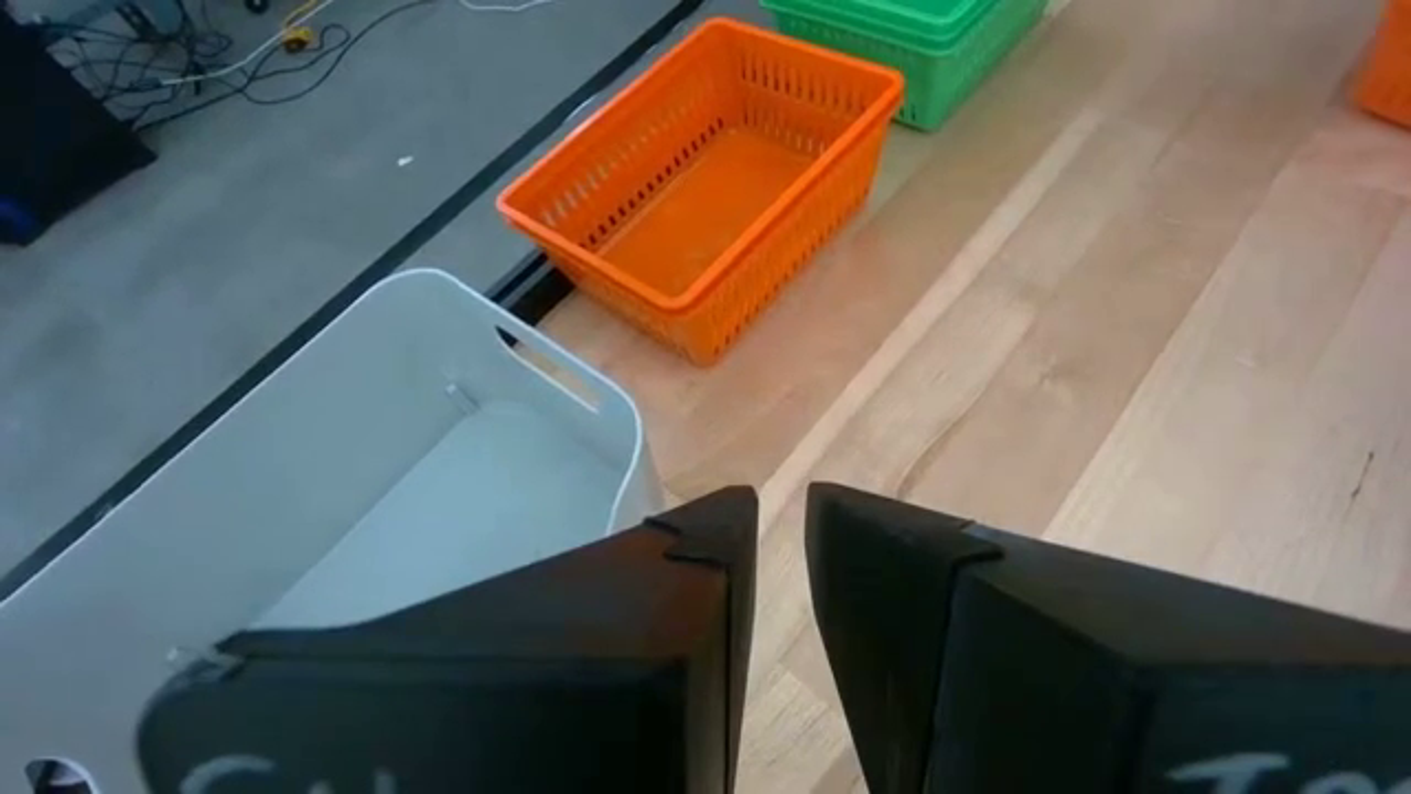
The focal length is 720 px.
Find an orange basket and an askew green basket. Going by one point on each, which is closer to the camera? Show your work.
Orange basket: at (702, 184), depth ≈ 37.9 cm
Askew green basket: at (942, 47), depth ≈ 33.5 cm
Compare the depths: 33.5 < 37.9
Answer: askew green basket
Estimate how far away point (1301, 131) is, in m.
0.35
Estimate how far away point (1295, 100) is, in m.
0.36
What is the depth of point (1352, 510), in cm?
24.9
